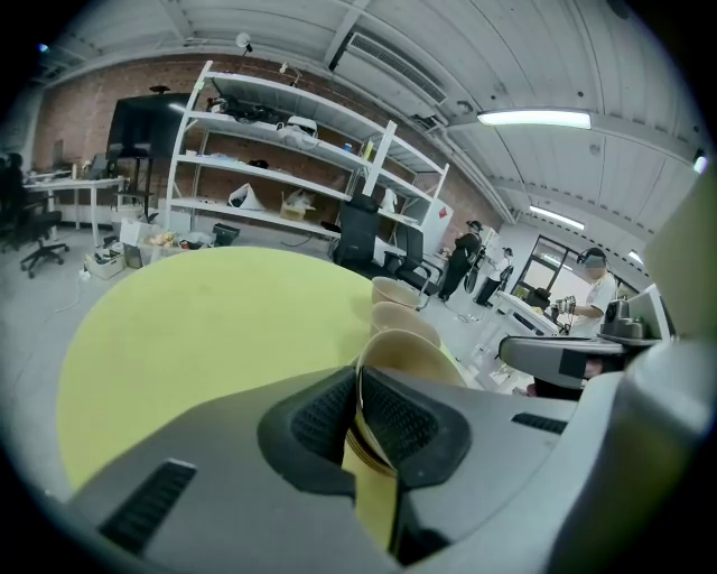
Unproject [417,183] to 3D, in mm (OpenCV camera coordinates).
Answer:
(1095, -1837, 2710)

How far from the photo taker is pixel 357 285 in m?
0.48

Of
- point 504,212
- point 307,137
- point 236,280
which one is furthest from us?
point 504,212

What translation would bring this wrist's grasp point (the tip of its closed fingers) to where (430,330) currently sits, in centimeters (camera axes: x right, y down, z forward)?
(11.7, 2.3, 15.9)

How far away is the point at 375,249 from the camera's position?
2249mm

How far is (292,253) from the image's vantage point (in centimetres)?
49.7

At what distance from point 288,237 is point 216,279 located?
7.502 ft

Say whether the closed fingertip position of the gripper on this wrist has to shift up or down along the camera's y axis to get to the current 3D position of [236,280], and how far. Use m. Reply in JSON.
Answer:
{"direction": "up", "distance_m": 0.061}

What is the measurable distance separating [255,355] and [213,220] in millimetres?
2589

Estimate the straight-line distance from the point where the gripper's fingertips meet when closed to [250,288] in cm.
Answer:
28.6

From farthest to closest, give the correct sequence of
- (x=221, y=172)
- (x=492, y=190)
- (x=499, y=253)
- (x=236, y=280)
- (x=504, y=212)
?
(x=499, y=253) > (x=504, y=212) > (x=492, y=190) > (x=221, y=172) > (x=236, y=280)

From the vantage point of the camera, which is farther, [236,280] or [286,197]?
[286,197]

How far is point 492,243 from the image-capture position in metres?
4.16

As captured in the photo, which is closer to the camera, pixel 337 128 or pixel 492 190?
pixel 337 128

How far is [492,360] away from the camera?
6.124ft

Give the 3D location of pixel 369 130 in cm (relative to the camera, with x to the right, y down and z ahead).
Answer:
(15.0, -185.0, 162.0)

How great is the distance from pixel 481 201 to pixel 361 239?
160.12 inches

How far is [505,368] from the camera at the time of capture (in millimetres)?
1781

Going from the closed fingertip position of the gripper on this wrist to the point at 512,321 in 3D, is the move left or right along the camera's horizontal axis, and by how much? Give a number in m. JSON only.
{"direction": "right", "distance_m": 1.801}

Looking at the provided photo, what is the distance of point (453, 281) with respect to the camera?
3055mm

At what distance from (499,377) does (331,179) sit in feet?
11.33

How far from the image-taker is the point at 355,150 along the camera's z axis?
2080 millimetres

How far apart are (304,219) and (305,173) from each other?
0.65 m

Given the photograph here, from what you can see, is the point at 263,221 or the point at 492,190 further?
the point at 492,190

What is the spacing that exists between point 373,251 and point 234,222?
1.90m

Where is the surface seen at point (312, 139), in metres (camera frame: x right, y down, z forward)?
(-0.427, -1.395, 1.310)

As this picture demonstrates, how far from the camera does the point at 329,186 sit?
2234 millimetres
